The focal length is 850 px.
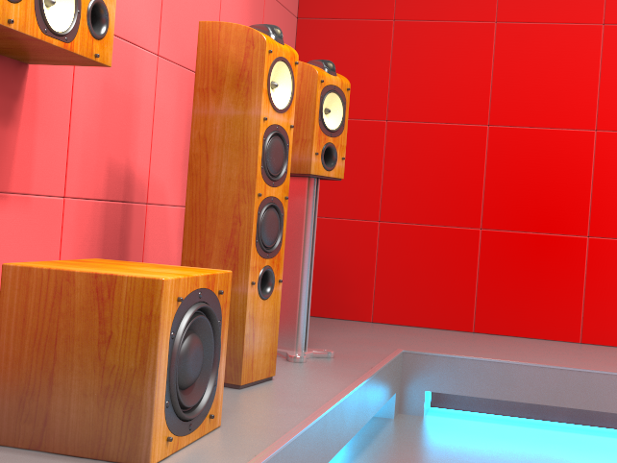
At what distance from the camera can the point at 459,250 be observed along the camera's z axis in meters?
4.09

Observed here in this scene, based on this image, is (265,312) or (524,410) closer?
(265,312)

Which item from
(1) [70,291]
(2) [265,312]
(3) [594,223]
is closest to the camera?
(1) [70,291]

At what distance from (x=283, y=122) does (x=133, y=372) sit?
1.07 m

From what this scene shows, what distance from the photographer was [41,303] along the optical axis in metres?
1.70

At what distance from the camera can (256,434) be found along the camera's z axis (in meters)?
1.93

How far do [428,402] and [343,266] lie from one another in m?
1.01

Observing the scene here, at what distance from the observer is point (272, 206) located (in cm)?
250

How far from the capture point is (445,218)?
411 cm

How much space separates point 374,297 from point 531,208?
88 cm

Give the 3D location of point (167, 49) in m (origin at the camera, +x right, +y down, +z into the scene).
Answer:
(-0.48, -0.63, 2.95)

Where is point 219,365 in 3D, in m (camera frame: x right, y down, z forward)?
(-0.20, 0.30, 1.95)

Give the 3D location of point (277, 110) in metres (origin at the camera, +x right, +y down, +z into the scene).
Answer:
(-0.09, -0.35, 2.47)

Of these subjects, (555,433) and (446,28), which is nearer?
(555,433)

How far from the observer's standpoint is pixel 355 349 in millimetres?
3304

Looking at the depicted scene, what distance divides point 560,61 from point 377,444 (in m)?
2.10

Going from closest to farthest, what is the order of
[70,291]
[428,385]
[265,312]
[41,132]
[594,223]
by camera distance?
[70,291], [41,132], [265,312], [428,385], [594,223]

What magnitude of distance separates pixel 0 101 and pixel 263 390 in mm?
1032

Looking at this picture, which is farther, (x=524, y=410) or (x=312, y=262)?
(x=524, y=410)

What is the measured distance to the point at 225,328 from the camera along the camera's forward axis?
6.44 ft

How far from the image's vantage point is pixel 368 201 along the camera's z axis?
4.21 metres

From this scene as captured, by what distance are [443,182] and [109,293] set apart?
106 inches

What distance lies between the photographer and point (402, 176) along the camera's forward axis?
4.16 meters
